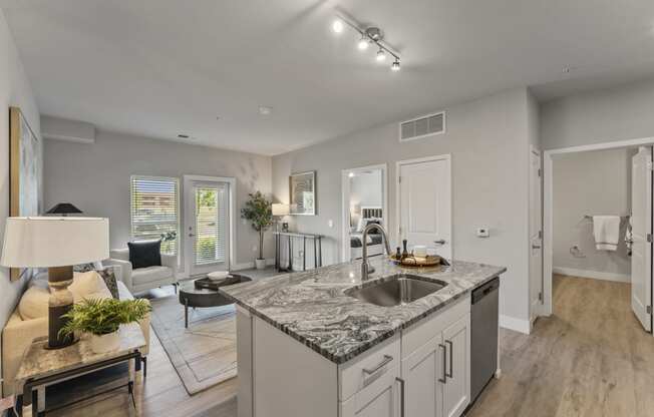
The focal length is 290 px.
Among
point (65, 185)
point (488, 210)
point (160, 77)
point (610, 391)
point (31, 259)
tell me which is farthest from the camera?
point (65, 185)

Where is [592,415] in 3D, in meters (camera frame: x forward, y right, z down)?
(1.91, 1.74, 1.36)

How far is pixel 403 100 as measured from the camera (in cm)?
350

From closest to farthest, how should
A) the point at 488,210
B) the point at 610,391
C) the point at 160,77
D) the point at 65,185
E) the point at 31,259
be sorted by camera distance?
the point at 31,259, the point at 610,391, the point at 160,77, the point at 488,210, the point at 65,185

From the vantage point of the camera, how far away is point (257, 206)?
6336mm

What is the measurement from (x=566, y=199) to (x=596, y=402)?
4.73 m

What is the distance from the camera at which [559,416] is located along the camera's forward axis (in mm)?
1907

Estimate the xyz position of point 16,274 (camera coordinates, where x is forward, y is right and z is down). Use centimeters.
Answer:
(204, -217, 46)

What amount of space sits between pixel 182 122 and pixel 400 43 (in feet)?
11.1

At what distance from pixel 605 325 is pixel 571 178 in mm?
3280

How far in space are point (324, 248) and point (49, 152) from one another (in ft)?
14.8

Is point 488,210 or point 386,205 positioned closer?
point 488,210

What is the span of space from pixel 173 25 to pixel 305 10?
96 centimetres

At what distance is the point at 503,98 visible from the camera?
3.24 meters

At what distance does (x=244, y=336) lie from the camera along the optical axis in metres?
1.57

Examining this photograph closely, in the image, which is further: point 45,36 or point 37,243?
point 45,36

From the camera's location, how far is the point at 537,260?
3475 millimetres

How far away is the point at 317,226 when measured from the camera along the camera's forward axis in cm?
580

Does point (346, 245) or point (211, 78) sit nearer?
point (211, 78)

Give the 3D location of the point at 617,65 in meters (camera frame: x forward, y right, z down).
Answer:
(2.64, 2.63, -1.30)

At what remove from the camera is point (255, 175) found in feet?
21.7

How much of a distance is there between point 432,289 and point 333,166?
146 inches

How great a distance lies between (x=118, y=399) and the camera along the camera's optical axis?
2.12 m
